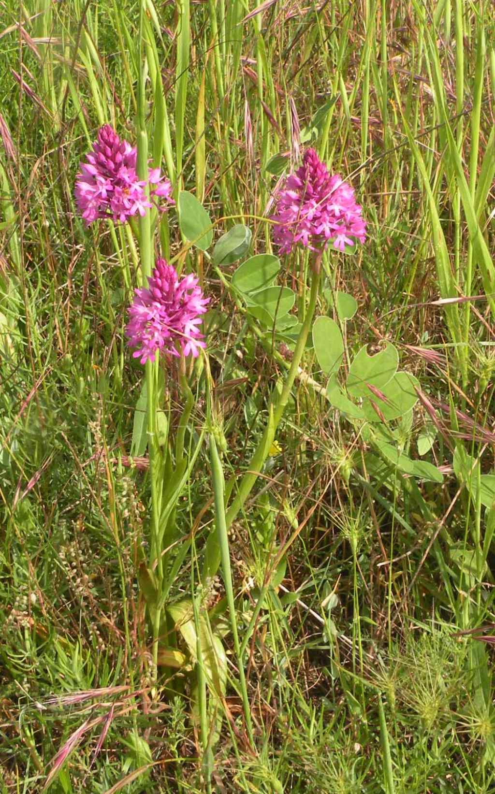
So how far away from us is the oval green leaf at x=195, y=221 in this picture?
Options: 0.651 m | 0.237 m | 0.393 m
0.651 m
Can I get the width of the oval green leaf at x=195, y=221?
0.016 m
how big is the oval green leaf at x=195, y=221 lengthwise
Options: 0.034 m | 0.062 m
0.034 m
